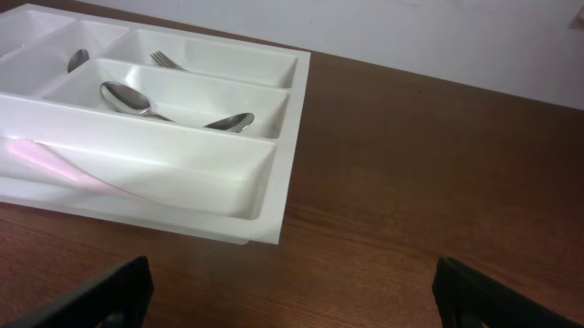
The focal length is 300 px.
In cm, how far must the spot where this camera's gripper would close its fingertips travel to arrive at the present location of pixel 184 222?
13.3

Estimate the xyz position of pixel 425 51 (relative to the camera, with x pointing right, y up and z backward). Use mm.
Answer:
(252, 207, -544)

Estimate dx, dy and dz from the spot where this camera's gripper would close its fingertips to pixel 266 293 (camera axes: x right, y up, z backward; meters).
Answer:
(-0.017, -0.067, -0.135)

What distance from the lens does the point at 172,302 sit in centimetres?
21.6

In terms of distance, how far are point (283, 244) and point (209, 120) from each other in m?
0.194

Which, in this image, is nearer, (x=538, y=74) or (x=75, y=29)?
(x=75, y=29)

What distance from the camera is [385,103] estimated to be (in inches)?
18.53

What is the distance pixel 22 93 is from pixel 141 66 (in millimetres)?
140

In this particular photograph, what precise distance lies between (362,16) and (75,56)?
0.462 metres

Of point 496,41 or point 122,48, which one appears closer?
point 122,48

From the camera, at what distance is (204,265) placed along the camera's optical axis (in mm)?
239

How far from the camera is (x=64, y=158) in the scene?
0.297 metres

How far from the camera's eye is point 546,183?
37.6 cm

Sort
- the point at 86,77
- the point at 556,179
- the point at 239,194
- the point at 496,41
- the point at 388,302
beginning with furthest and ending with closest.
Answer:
the point at 496,41 > the point at 556,179 > the point at 86,77 > the point at 239,194 > the point at 388,302

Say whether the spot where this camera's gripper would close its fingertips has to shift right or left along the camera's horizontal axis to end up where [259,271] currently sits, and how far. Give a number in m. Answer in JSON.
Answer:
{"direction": "left", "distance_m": 0.024}

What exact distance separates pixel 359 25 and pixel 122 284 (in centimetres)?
56.7

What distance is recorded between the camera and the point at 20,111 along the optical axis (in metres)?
0.292

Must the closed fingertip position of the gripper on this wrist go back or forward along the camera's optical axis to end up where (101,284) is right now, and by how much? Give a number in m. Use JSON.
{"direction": "back", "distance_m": 0.023}

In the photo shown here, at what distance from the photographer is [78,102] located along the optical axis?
33.0cm

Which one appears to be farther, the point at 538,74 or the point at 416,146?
the point at 538,74

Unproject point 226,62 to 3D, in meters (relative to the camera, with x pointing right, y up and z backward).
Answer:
(-0.095, 0.152, -0.447)

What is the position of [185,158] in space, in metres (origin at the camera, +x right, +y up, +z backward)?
(-0.107, 0.004, -0.304)

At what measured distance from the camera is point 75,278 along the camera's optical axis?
21.9 cm

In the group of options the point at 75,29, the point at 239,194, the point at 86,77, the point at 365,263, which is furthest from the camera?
the point at 75,29

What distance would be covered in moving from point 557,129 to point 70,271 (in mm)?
675

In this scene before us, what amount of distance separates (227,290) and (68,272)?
120mm

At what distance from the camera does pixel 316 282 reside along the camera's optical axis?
24.1cm
